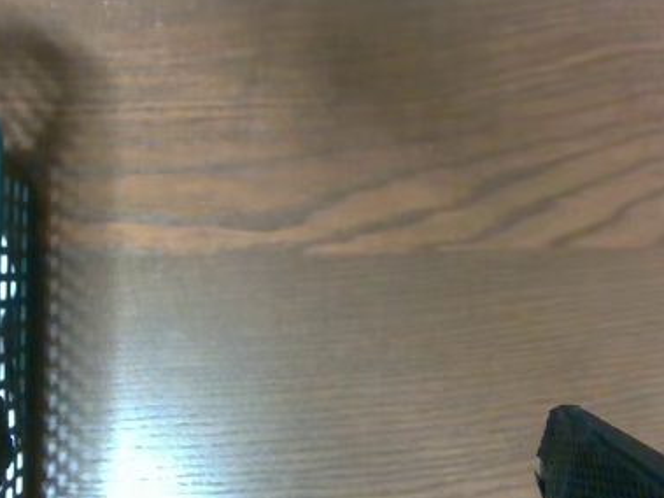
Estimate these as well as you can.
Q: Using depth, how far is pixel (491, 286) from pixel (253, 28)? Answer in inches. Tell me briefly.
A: Close to 8.0 inches.
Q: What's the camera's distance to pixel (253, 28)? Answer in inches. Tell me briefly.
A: Around 12.8 inches.
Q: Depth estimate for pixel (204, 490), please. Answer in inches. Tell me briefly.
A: That's 12.1 inches.
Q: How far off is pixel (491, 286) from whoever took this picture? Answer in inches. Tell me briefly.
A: About 13.4 inches from the camera.
